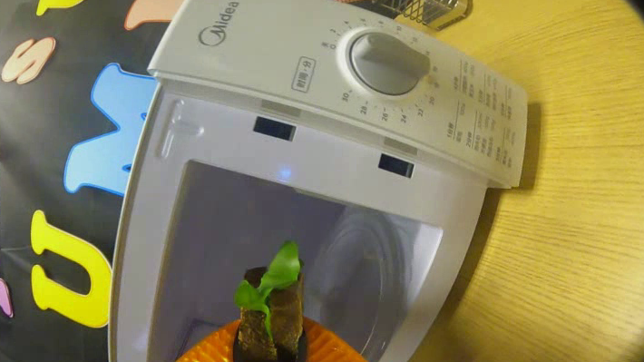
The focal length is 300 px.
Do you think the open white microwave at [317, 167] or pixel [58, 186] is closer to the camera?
Closer: the open white microwave at [317, 167]
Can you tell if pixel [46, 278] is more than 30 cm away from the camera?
yes
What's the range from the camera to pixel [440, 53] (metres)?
It's roughly 0.149 m from the lens.
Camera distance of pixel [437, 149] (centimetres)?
15.2 cm.
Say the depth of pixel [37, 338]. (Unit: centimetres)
Close to 44.3 cm.
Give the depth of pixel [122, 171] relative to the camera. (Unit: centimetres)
Its depth is about 51.7 cm.
